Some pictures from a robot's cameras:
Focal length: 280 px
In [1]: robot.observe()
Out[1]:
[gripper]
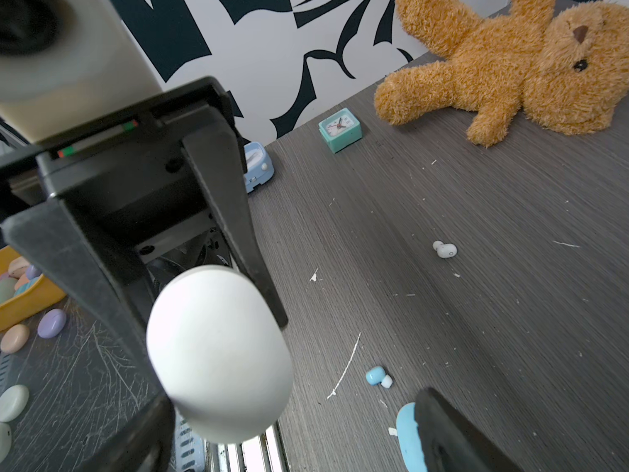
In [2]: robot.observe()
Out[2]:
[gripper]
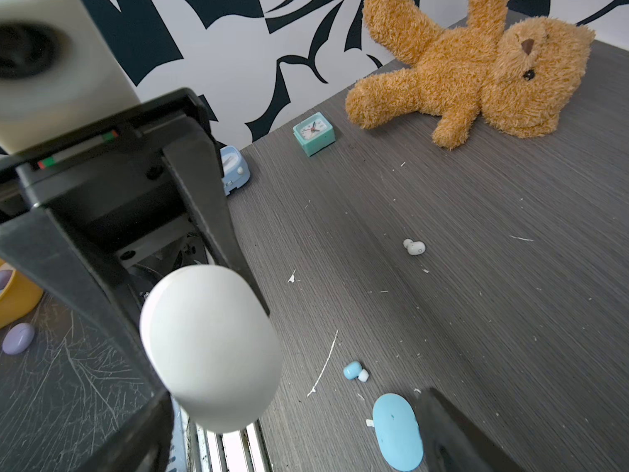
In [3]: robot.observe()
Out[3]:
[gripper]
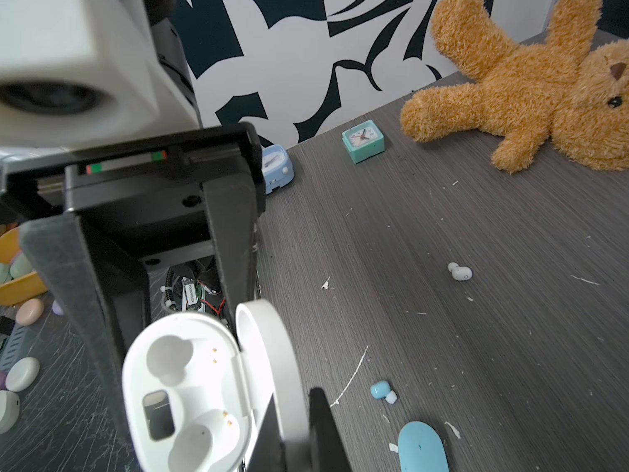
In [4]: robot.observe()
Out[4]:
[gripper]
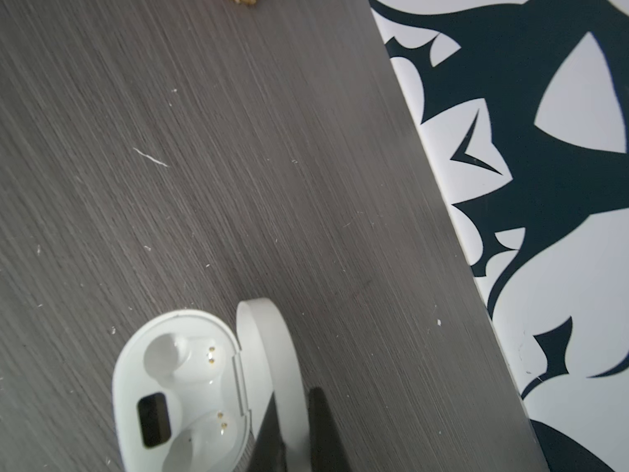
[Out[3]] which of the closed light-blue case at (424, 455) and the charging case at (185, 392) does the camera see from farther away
closed light-blue case

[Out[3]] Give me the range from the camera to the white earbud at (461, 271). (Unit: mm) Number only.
350

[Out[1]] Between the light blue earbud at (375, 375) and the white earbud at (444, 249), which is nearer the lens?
light blue earbud

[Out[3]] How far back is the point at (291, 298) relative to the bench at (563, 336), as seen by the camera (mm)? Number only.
103

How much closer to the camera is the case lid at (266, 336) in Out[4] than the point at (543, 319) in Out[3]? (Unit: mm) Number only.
236

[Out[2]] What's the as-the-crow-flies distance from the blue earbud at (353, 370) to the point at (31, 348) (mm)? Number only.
543

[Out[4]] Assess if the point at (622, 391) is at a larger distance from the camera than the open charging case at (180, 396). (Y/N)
Y.

